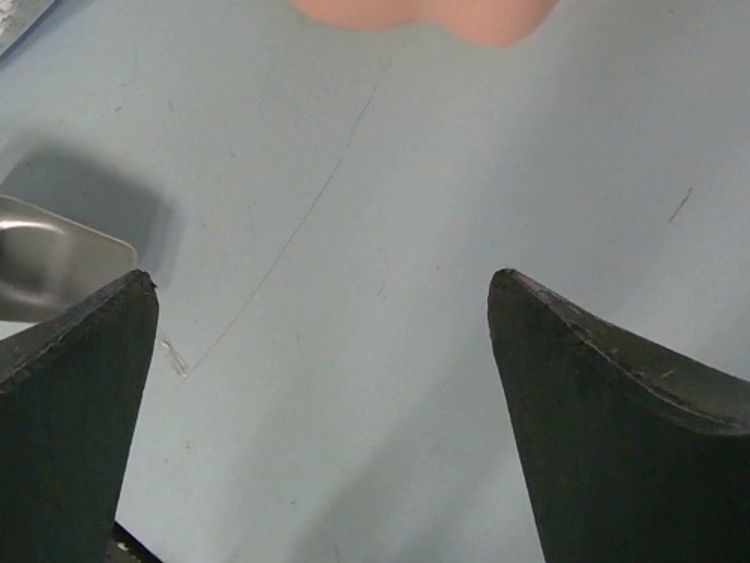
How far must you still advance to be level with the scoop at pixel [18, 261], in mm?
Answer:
168 mm
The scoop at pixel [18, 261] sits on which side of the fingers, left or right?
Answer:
Left
